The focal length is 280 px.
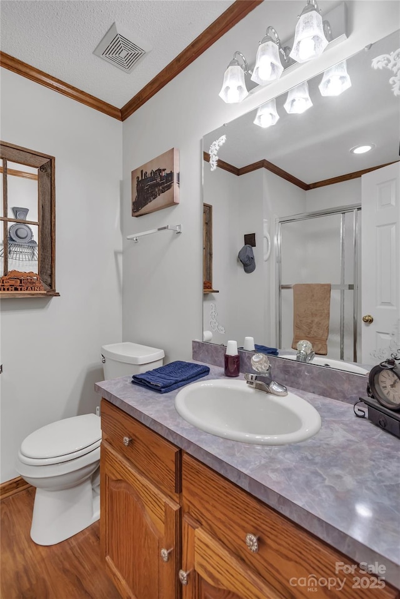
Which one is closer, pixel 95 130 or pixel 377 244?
pixel 377 244

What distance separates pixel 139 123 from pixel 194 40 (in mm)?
644

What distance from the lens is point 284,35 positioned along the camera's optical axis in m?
1.14

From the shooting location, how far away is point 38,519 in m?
1.38

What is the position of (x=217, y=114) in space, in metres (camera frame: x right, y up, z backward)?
(0.09, 0.94, -1.44)

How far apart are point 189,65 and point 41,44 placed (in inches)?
31.9

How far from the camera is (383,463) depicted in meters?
0.60

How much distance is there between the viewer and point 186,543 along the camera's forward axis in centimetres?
74

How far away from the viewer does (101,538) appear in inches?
44.4

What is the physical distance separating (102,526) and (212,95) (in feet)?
6.65

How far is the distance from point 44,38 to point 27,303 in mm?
1452

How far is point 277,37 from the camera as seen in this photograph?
112 cm

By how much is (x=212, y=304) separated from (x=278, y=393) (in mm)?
634

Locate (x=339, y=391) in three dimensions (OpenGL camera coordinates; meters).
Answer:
(0.47, -0.31, -0.96)

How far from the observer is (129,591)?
3.14 feet

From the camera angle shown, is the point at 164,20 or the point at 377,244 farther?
the point at 164,20

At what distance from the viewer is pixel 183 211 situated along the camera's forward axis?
163 centimetres

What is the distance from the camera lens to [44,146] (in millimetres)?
1806

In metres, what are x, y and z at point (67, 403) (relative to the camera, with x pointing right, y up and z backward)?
(-0.89, -0.70, -1.91)

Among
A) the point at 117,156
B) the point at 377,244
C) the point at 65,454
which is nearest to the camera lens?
the point at 377,244

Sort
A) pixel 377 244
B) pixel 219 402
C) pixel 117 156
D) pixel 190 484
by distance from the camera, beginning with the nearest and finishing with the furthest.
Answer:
1. pixel 190 484
2. pixel 377 244
3. pixel 219 402
4. pixel 117 156

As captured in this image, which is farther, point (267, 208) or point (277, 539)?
point (267, 208)

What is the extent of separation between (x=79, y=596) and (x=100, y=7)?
257cm
